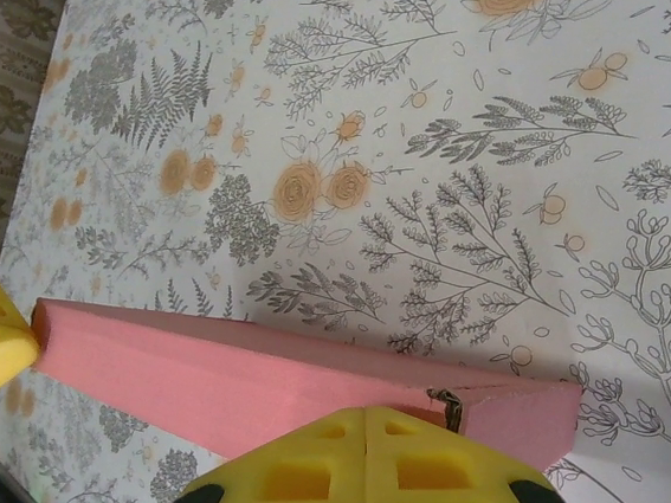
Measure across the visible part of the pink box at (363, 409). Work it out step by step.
Actual size ≈ 21.6 cm
Opposite edges: (39, 360), (573, 441)
Size in pixels = √((573 - 39)² + (441 - 360)²) = 540 px
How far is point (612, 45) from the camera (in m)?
0.206
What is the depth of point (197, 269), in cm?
35.1
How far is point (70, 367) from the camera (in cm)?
17.2
